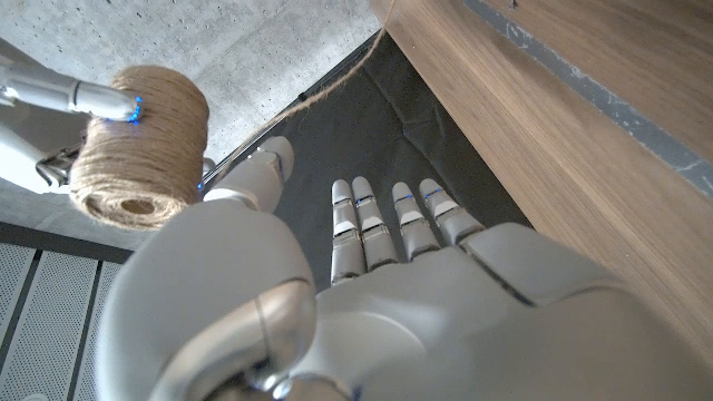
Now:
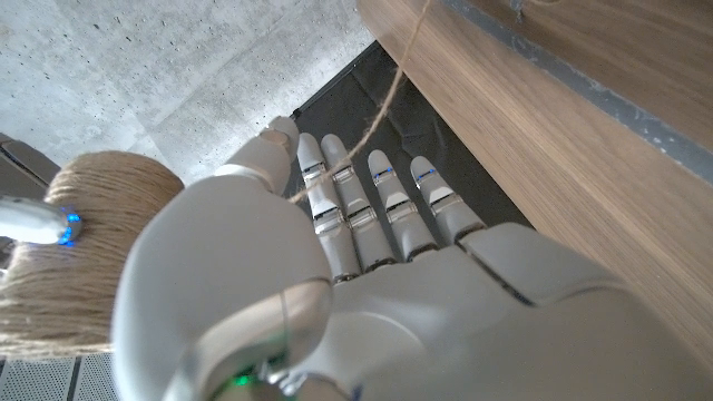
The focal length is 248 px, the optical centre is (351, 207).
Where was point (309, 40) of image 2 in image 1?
[316, 24]
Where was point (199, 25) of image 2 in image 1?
[209, 3]
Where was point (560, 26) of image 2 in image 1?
[547, 14]
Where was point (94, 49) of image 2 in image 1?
[105, 24]
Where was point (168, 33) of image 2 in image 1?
[178, 11]
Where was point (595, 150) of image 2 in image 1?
[576, 135]
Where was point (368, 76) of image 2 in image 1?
[373, 62]
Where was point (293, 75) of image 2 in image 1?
[299, 59]
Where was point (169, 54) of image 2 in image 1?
[179, 31]
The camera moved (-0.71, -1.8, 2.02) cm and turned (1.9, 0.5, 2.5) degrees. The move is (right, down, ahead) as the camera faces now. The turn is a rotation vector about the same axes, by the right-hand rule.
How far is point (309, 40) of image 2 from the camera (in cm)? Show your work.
In image 1: (316, 24)
Lens distortion: small, but non-square pixels can throw off triangulation
Depth ≈ 77.5 cm
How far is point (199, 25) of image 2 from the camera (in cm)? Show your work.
In image 1: (209, 3)
Lens distortion: small, but non-square pixels can throw off triangulation
Depth ≈ 65.4 cm
